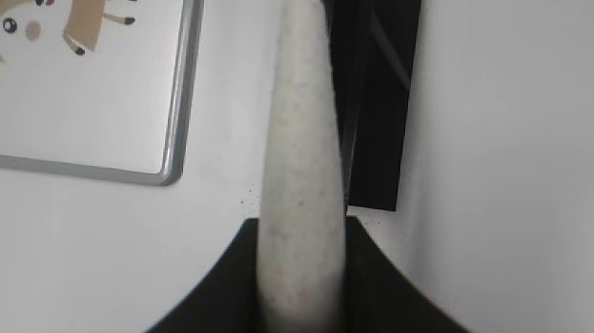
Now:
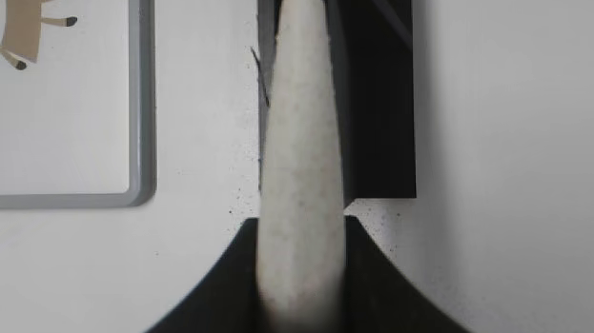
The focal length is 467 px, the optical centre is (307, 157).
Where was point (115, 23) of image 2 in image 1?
[168, 29]
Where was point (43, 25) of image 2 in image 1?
[104, 19]
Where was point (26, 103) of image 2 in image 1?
[79, 83]
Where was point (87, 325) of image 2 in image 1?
[105, 278]
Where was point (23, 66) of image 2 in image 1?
[82, 52]
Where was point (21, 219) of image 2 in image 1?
[60, 181]
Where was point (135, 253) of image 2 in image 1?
[156, 224]
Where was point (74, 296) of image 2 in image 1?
[98, 252]
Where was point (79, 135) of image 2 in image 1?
[123, 118]
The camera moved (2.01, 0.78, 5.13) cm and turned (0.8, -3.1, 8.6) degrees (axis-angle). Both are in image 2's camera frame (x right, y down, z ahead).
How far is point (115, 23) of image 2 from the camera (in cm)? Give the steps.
Match in image 1: (168, 29)
Lens distortion: small
Corrected for the turn = (168, 29) rotated by (-0.8, 3.1, -8.6) degrees = (179, 58)
Shift in x = 179 - 115 = 64 px
Pixels from centre = 179 - 307 = -128 px
Depth = (focal length * move right - pixels from centre * move ahead) / shift = (467 * 2.01 - (-128) * 5.13) / 64 = (938.67 - (-656.64)) / 64 = 1595.31 / 64 = 24.9 cm
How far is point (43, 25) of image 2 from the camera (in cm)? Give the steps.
Match in image 1: (104, 19)
Lens distortion: small
Corrected for the turn = (104, 19) rotated by (-0.8, 3.1, -8.6) degrees = (117, 58)
Shift in x = 117 - 43 = 74 px
Pixels from centre = 117 - 307 = -190 px
Depth = (focal length * move right - pixels from centre * move ahead) / shift = (467 * 2.01 - (-190) * 5.13) / 74 = (938.67 - (-974.7)) / 74 = 1913.37 / 74 = 25.9 cm
